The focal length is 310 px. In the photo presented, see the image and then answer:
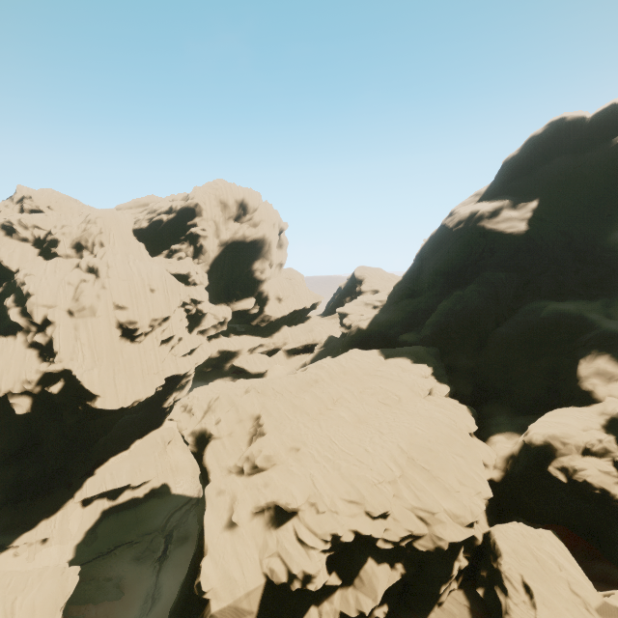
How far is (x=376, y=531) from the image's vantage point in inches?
749

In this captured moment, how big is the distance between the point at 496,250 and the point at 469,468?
28.2 metres

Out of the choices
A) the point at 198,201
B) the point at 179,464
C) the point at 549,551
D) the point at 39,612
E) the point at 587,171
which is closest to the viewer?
the point at 549,551

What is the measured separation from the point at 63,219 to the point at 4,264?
45.4 ft

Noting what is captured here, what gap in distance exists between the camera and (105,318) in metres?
46.3

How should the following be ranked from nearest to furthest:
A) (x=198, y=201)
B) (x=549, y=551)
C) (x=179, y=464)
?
1. (x=549, y=551)
2. (x=179, y=464)
3. (x=198, y=201)

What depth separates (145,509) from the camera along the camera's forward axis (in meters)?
45.7

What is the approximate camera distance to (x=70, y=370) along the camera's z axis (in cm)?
3962

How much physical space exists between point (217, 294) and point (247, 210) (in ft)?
72.6

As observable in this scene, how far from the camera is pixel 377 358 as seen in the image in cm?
3709

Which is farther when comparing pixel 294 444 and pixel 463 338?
pixel 463 338

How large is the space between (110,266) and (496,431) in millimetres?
56476

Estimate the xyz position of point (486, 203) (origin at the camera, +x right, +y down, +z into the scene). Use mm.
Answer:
(24120, -14393, 42062)

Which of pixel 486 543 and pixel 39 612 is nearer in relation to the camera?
pixel 486 543

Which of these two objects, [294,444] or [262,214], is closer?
[294,444]

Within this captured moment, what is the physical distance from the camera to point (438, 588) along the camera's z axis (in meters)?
18.3

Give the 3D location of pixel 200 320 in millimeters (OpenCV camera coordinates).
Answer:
(-23906, 2444, 68000)

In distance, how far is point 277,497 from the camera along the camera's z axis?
72.4ft

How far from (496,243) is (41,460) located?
6514cm

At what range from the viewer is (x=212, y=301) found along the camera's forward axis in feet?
246

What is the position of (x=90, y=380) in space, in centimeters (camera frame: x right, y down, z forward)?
(-2763, 909, 3903)

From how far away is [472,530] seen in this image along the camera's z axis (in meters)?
18.7

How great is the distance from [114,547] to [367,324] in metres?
46.0
